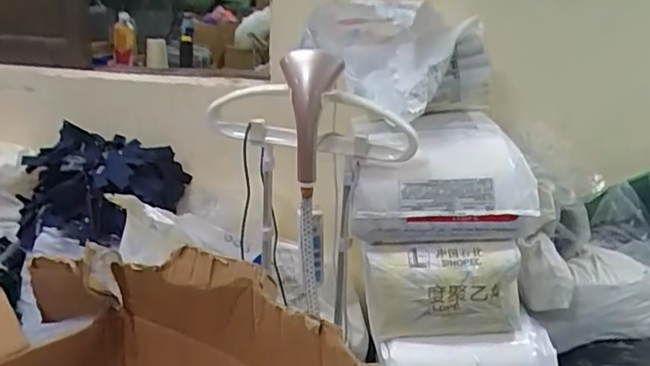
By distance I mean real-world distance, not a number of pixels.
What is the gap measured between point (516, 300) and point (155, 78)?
0.974 m

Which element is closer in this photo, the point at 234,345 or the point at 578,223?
the point at 234,345

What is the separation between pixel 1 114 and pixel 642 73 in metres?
1.666

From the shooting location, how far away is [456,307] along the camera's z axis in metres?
1.156

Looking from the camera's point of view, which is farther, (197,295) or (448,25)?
(448,25)

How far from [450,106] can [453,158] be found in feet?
0.667

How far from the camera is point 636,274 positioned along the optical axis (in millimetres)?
1285

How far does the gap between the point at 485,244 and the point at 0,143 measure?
3.987ft

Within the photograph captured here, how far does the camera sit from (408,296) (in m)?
1.139

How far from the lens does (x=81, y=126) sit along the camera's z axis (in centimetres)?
141.4

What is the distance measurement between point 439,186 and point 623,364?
0.650 metres

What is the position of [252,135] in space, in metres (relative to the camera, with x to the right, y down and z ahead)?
(-0.141, -0.093, 1.093)

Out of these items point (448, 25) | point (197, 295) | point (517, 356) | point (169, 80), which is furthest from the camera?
point (169, 80)

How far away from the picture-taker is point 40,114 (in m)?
1.403

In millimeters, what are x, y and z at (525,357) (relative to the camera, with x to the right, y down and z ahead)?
(435, 378, 1214)

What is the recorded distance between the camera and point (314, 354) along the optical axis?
0.774 m

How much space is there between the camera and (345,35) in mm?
1259

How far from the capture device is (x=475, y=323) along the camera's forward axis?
46.54 inches

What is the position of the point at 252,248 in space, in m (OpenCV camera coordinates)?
(-0.162, 0.147, 1.255)

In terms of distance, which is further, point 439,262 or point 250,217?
point 250,217

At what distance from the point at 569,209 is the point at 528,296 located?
246mm

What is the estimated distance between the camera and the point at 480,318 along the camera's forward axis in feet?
3.859

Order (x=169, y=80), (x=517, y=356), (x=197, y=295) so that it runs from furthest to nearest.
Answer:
(x=169, y=80), (x=517, y=356), (x=197, y=295)
